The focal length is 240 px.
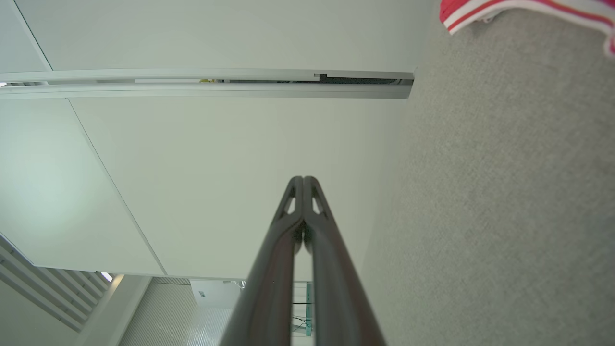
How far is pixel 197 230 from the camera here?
0.996m

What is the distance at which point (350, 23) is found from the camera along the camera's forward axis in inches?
21.92

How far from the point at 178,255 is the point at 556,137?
129.2 cm

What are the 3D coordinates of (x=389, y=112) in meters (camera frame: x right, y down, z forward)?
(0.240, -0.167, 0.679)

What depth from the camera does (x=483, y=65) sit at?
0.183 meters

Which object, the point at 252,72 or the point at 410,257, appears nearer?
the point at 410,257

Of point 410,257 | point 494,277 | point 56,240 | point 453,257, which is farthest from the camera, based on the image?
point 56,240

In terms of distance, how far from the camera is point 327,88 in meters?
0.649

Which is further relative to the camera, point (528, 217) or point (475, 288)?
point (475, 288)

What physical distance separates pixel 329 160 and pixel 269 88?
0.293 meters

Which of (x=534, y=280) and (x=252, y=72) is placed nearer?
(x=534, y=280)

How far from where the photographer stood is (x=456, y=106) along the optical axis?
21.8 cm

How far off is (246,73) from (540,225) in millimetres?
655

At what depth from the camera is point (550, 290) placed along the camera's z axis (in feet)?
0.409

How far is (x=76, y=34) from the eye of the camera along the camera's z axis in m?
0.584

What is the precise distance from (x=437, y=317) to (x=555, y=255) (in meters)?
0.154

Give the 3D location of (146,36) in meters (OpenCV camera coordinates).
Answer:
(-0.406, -0.341, 0.587)

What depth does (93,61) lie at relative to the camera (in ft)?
2.051

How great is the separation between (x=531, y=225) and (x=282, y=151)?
2.205 ft

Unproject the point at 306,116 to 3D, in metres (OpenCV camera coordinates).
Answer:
(0.000, -0.160, 0.698)

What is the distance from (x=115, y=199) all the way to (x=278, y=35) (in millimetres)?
876

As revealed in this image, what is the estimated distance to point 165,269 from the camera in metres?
1.177

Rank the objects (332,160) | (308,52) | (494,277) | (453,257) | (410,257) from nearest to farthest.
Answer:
(494,277)
(453,257)
(410,257)
(308,52)
(332,160)
